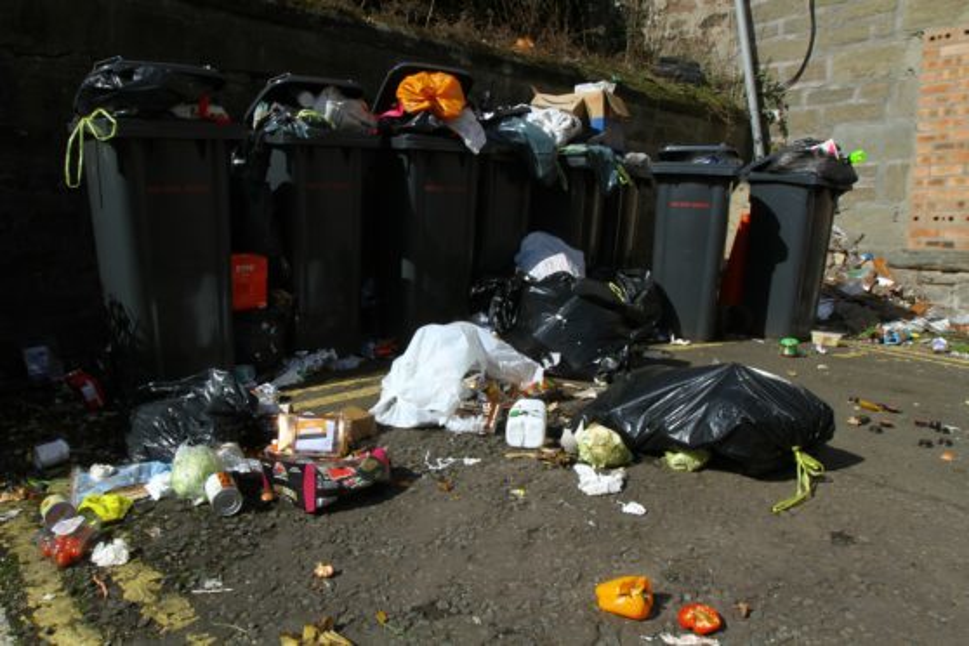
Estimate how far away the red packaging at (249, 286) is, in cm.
382.4
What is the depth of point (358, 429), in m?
3.186
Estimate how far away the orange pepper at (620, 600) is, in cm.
203.7
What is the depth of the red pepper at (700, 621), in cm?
197.6
